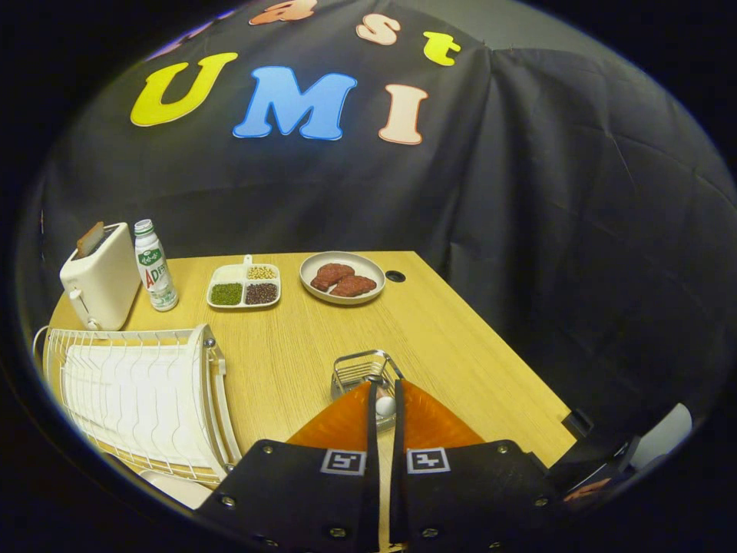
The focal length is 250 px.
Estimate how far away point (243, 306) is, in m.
0.405
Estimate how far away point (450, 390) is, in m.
0.352
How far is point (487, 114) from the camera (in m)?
0.739
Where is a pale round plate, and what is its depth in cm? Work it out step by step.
Pixel: (368, 269)
Edge pixels: (301, 278), (385, 278)
Size in pixels = 385 - 301 = 84 px
Real size: about 19.2 cm
Distance from the camera = focal length * real size / size in pixels = 250 * 19.2 / 84 = 57.1 cm
